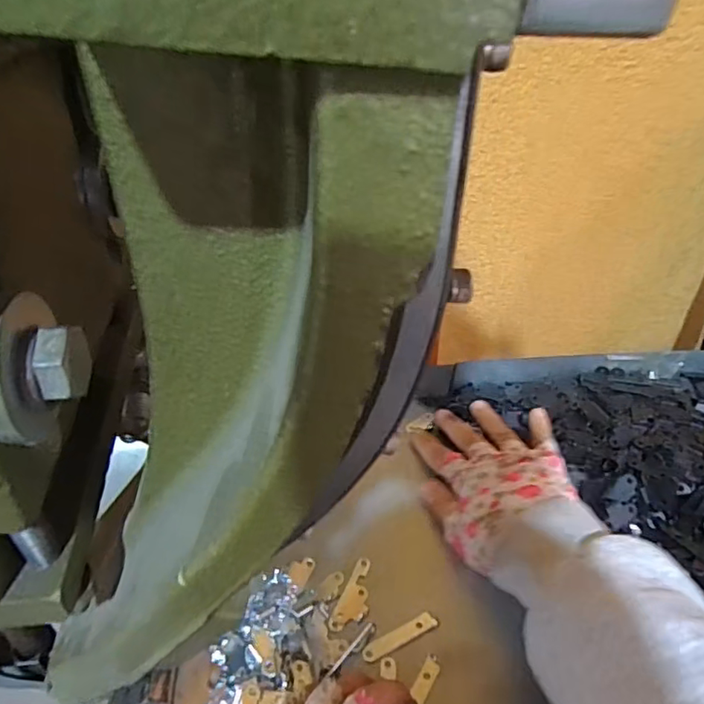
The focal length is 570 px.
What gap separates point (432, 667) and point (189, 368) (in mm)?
301

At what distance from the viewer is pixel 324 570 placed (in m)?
0.393

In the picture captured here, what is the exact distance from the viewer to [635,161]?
1.196m

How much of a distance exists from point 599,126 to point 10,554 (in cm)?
124.6

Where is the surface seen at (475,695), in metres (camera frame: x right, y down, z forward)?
(0.073, 0.203, 0.336)

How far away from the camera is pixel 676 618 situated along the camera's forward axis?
271mm

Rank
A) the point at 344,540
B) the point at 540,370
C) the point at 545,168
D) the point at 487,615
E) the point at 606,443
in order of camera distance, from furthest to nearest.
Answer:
1. the point at 545,168
2. the point at 540,370
3. the point at 606,443
4. the point at 344,540
5. the point at 487,615

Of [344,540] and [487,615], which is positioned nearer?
[487,615]

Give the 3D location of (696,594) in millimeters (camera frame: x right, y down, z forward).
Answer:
(190, 133, 313)

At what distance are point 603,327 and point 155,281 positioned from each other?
1.535 meters

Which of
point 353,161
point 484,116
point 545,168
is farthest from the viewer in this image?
point 545,168

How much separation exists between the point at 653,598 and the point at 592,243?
1.179m

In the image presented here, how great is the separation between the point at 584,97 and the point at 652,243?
0.441 m

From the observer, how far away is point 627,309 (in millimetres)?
1456

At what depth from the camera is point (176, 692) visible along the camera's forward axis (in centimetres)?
15.7

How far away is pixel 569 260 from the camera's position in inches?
52.80

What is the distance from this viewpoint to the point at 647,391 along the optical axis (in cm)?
50.4

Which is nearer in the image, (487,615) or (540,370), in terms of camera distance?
(487,615)

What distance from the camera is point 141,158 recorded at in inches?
3.78

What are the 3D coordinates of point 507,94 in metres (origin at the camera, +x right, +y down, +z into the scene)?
(0.282, -0.468, 1.031)

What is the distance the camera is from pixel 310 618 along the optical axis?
36.7cm

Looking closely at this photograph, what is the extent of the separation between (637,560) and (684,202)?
47.60 inches

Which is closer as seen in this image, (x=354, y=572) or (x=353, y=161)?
(x=353, y=161)
